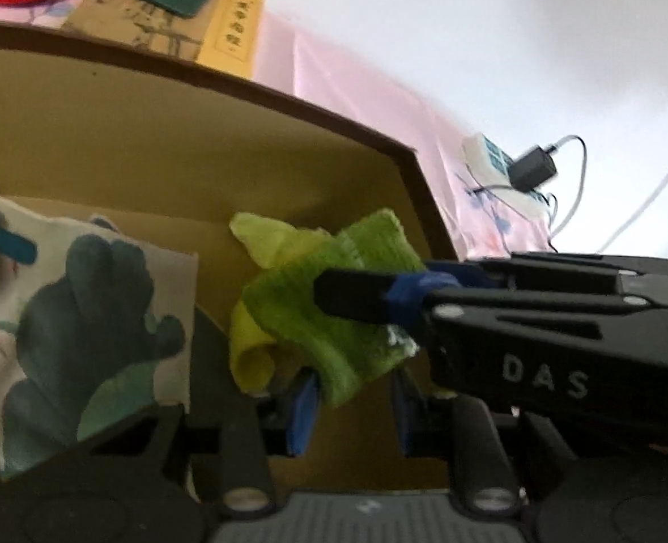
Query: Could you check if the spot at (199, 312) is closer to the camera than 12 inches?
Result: yes
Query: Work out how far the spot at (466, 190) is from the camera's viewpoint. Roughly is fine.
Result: 54 centimetres
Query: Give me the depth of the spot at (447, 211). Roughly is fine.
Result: 47 centimetres
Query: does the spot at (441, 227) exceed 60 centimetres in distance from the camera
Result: no
